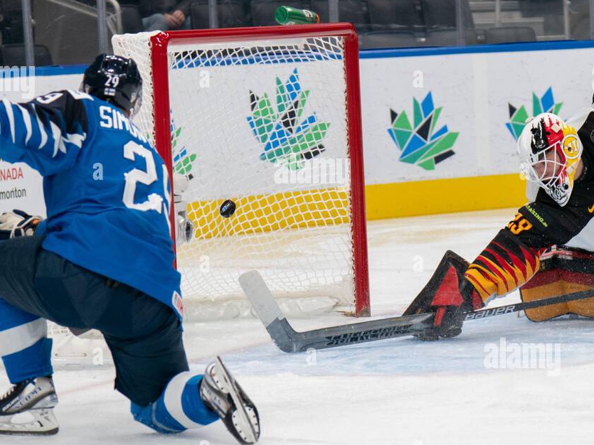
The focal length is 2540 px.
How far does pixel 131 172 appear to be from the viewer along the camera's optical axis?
565 centimetres

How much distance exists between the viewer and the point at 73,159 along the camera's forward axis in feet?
18.3

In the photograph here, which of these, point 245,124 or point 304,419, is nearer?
point 304,419

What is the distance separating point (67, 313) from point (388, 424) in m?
0.86

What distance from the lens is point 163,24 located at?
13334mm

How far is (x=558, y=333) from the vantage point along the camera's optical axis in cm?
788

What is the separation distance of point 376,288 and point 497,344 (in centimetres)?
214

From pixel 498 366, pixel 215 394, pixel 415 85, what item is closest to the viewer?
pixel 215 394

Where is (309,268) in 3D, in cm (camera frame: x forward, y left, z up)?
(967, -5, -17)

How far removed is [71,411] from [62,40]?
243 inches

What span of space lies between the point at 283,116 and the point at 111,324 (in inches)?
198

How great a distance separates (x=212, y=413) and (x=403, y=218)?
8079mm

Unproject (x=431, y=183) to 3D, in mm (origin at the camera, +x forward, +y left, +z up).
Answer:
(13698, -725, 213)

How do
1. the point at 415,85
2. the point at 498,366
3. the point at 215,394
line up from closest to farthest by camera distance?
the point at 215,394, the point at 498,366, the point at 415,85

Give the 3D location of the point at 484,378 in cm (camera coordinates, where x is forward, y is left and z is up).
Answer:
(681, -50, -42)

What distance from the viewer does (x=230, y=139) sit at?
9765 millimetres

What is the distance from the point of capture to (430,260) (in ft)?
35.8

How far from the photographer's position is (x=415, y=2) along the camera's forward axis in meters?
14.5

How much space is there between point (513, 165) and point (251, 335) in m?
5.72

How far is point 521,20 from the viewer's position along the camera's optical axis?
14.5 metres

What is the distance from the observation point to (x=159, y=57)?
26.7ft

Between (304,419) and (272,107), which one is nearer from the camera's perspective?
(304,419)

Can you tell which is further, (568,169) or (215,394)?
(568,169)
